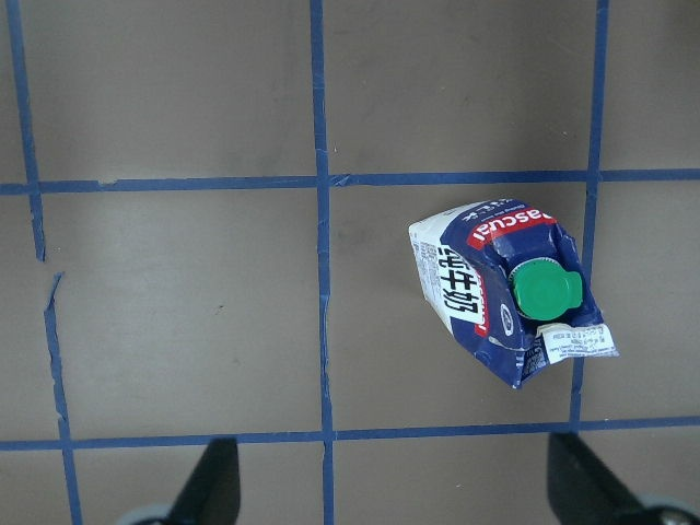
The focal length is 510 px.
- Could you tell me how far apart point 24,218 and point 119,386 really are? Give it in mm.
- Around 169 millimeters.
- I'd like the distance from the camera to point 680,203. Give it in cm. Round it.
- I'd estimate 45 centimeters.
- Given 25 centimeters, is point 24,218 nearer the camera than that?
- no
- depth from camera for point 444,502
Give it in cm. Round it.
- Looks like 50 centimeters.
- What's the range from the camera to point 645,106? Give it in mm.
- Estimated at 435 millimeters.
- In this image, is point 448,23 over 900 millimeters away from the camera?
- no
